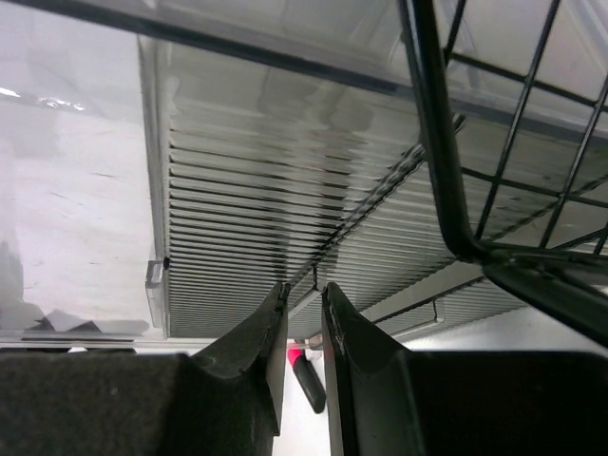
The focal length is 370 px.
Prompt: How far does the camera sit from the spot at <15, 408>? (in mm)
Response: 31 millimetres.

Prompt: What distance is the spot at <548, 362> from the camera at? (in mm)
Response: 34 millimetres.

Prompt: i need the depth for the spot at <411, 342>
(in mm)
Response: 246 millimetres.

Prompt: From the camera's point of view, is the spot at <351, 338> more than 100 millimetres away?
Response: No.

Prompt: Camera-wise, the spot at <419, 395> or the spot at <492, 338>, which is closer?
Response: The spot at <419, 395>.

